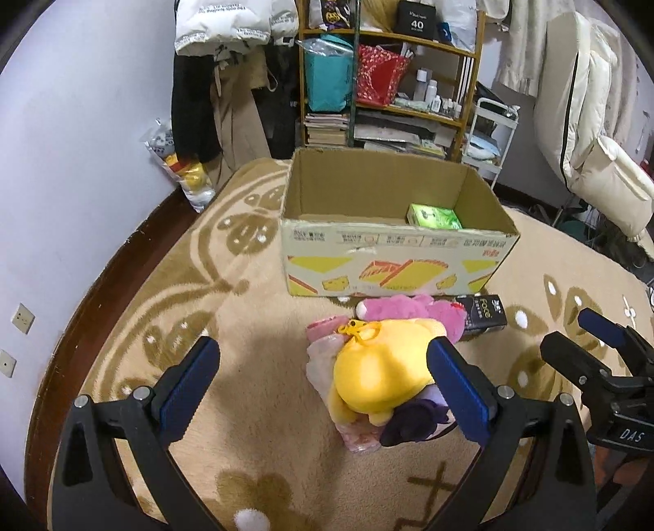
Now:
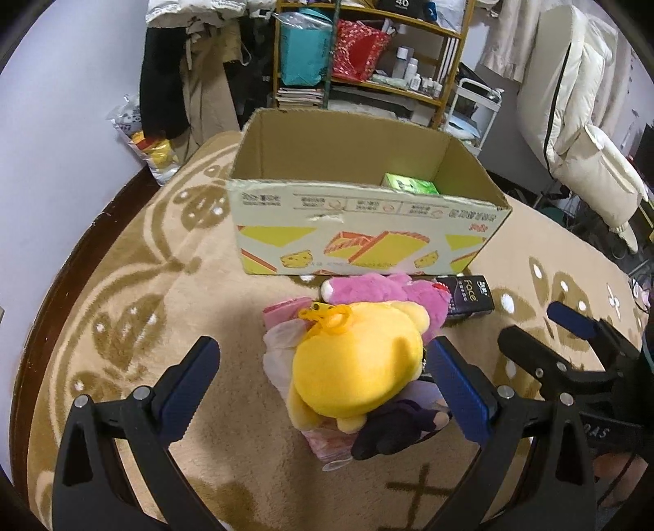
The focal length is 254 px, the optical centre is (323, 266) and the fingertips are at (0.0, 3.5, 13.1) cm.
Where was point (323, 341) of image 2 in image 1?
[358, 351]
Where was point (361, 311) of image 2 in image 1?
[390, 326]
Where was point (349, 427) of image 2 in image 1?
[379, 420]
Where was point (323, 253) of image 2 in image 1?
[358, 279]
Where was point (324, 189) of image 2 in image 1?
[361, 228]
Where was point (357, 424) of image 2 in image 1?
[385, 417]
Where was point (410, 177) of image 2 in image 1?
[432, 206]
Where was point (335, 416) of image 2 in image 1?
[367, 411]
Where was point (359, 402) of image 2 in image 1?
[387, 398]
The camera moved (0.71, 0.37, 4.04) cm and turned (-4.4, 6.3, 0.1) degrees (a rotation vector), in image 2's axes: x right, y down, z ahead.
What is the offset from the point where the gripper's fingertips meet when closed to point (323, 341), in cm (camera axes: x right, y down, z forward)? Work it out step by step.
Match in image 1: (358, 351)
Lens distortion: too large to triangulate
Depth by eye ≈ 16.1 cm
Right of the camera = (x − centre x) × depth / focal length = (323 − 323) × 16.1 / 254 = 0.0 cm
Down from the camera = (y − centre y) × depth / focal length = (341 − 266) × 16.1 / 254 = 4.8 cm
From the fingertips = (right, down, depth) − fingertips = (0.0, 4.8, 16.1) − (0.0, 3.5, 13.1) = (0.0, 1.3, 3.0) cm
Between the fingers? no
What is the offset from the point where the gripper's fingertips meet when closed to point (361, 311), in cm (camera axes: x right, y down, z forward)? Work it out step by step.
Match in image 1: (390, 326)
Lens distortion: small
Corrected for the turn = (390, 326) rotated by (4.4, -6.3, -0.1) degrees = (360, 305)
Disparity in y = 305 − 311 = -6 px, too small to triangulate
Depth by eye ≈ 17.1 cm
Right of the camera = (x − centre x) × depth / focal length = (361 − 323) × 17.1 / 254 = 2.6 cm
Down from the camera = (y − centre y) × depth / focal length = (311 − 266) × 17.1 / 254 = 3.0 cm
From the fingertips = (right, down, depth) − fingertips = (2.6, 3.0, 17.1) − (0.0, 3.5, 13.1) = (2.6, -0.5, 4.0) cm
Between the fingers? no
